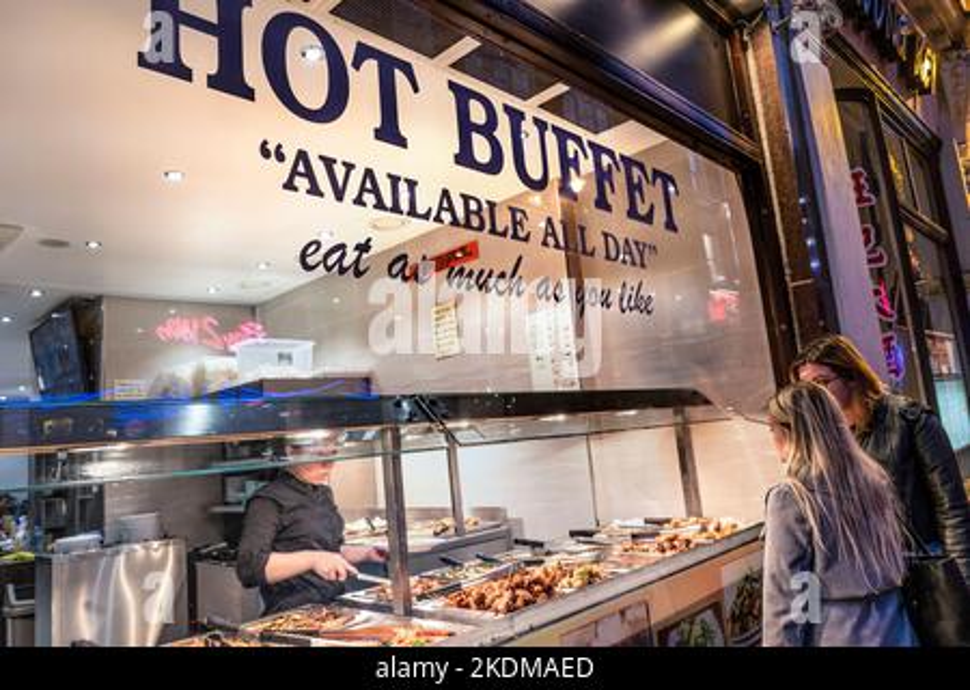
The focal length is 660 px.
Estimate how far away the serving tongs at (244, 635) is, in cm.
213.2
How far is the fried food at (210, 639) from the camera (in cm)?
204.2
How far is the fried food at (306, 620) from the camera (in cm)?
231.8
